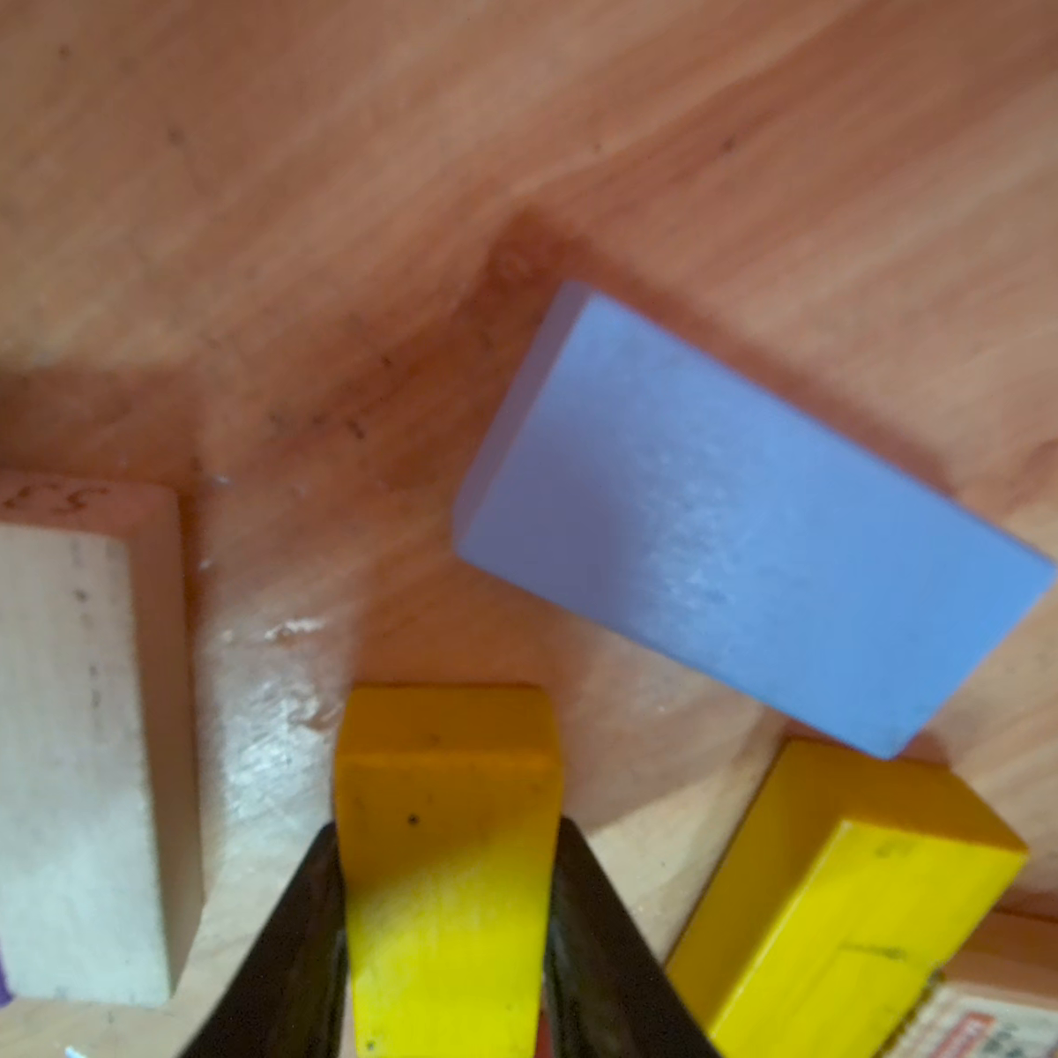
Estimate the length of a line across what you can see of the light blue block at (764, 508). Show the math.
True size ≈ 2.8 cm
Edges: (677, 661), (816, 420)
Size in the image = √((816 - 677)² + (661 - 420)²) = 278 px
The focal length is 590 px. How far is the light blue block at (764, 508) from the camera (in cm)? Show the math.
Depth = focal length × true size / size in the image = 590 × 2.8 / 278 = 5.9 cm
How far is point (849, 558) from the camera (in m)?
0.065
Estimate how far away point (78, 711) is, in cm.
7.3
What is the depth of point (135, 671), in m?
0.071
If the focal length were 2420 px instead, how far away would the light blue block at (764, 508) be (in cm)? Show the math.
Depth = focal length × true size / size in the image = 2420 × 2.8 / 278 = 24.4 cm
